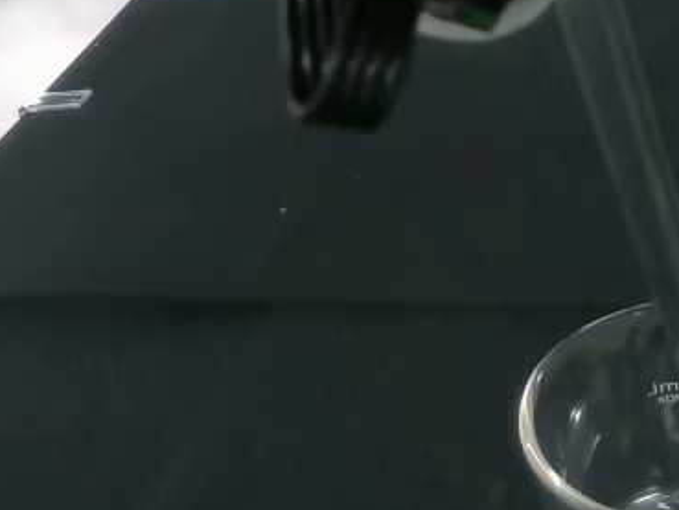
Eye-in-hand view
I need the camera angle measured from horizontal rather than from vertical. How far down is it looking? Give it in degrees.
35
